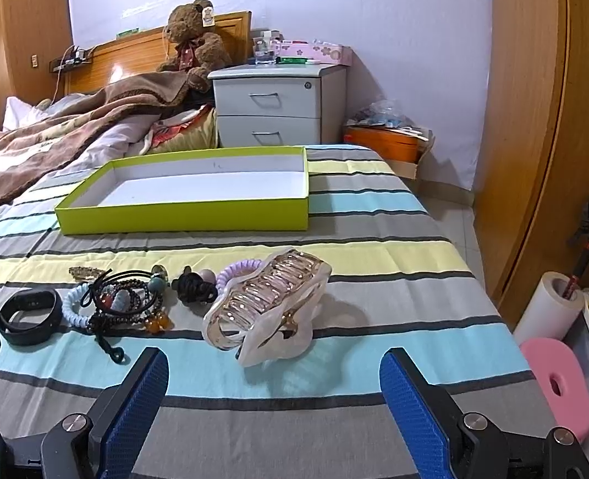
Estimate how far from the lens the point at (x=253, y=246) is. No need to be exact.
Approx. 29 cm
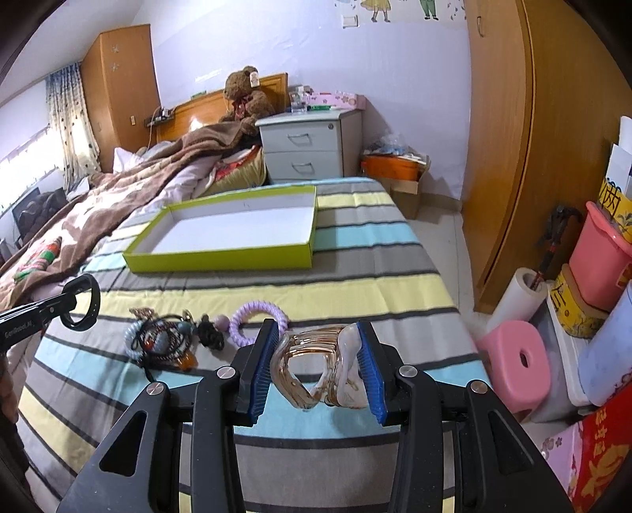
Estimate how far from the lens the point at (x=165, y=261) is. No need to be exact.
Approx. 27 cm
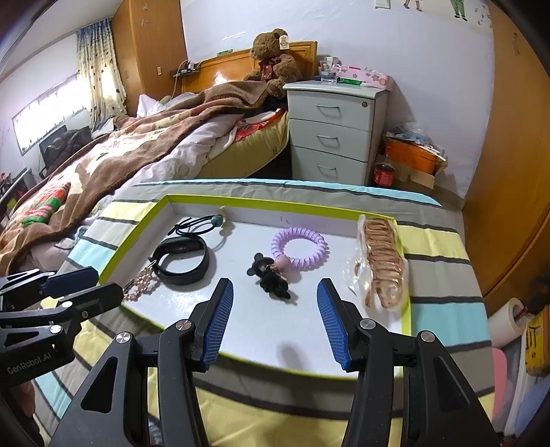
Estimate how far from the lens the point at (x=299, y=355) is. No need to be exact.
Approx. 14 cm
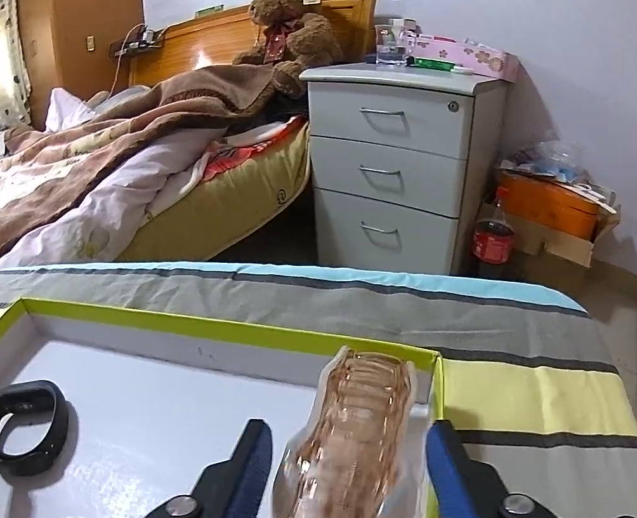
Estimate how far from the lens the point at (x=563, y=174) is. No need to be exact.
Approx. 92 cm
